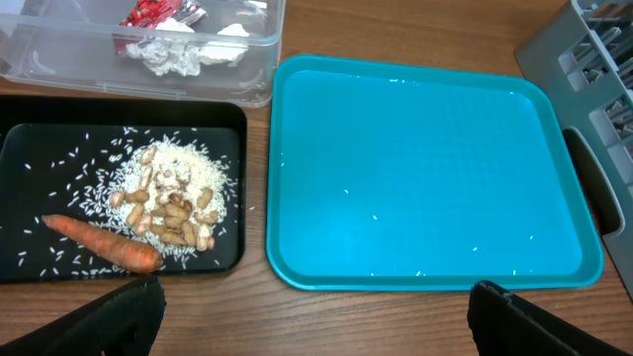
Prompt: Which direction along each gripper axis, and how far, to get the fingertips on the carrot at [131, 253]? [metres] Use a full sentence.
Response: Measured from the fingertips in the tool frame, the carrot at [131, 253] lies 0.172 metres to the left, 0.119 metres down and 0.163 metres forward.

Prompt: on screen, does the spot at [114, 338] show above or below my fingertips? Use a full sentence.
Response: The spot at [114, 338] appears below the fingertips in the 2D image.

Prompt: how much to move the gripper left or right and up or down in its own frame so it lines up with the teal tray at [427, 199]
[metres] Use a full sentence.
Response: Aligning the claw with the teal tray at [427, 199] in the tool frame takes 0.136 metres to the right and 0.126 metres down.

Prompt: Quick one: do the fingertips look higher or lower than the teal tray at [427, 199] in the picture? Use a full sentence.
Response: The fingertips are lower in the picture.

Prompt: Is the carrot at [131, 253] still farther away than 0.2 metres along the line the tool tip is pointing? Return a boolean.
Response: False

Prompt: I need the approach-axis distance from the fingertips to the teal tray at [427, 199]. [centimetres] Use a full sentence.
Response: Ignoring sideways offset, the teal tray at [427, 199] is ahead of the fingertips along the gripper's axis by 27.7 centimetres.

